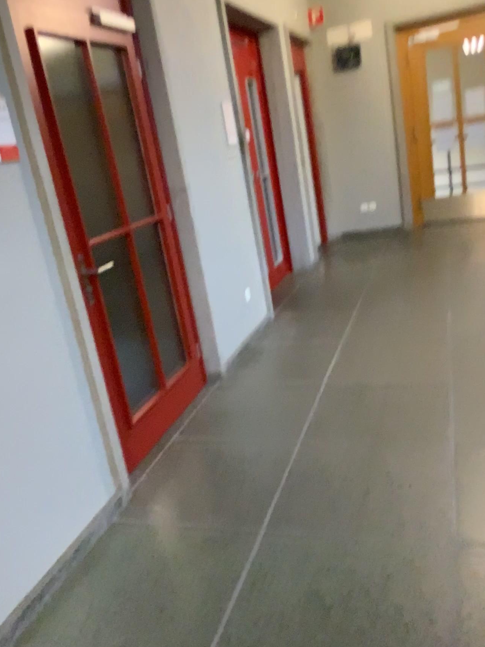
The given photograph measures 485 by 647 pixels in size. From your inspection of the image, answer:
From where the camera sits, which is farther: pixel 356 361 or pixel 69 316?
pixel 356 361

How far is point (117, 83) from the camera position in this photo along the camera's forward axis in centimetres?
312

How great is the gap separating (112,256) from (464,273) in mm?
3098

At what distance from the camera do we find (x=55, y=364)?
2.28 m

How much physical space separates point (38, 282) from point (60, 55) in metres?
1.06

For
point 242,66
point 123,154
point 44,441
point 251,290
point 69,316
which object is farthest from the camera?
point 242,66

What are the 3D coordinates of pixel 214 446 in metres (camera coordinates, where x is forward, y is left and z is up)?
(2.91, 0.14, -0.59)

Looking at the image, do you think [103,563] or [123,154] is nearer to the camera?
[103,563]

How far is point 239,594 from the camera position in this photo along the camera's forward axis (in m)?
1.97

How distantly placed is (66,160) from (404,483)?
6.19 ft

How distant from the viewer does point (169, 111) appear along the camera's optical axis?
3327 mm

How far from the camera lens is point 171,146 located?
3.36 meters

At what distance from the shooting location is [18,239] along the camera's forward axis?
2.11m

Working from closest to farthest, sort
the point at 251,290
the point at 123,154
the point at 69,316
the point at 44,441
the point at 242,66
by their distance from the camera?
the point at 44,441 → the point at 69,316 → the point at 123,154 → the point at 251,290 → the point at 242,66

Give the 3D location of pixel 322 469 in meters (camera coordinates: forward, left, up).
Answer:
(2.57, -0.34, -0.62)

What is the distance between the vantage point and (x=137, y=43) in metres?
3.13

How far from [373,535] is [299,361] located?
166cm

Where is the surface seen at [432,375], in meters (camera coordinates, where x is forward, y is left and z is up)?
(3.21, -1.01, -0.28)

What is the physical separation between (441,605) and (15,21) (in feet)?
7.84

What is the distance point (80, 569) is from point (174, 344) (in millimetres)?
1584

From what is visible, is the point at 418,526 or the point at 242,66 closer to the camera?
the point at 418,526

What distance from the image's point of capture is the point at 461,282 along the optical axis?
465 cm

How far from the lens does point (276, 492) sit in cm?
247
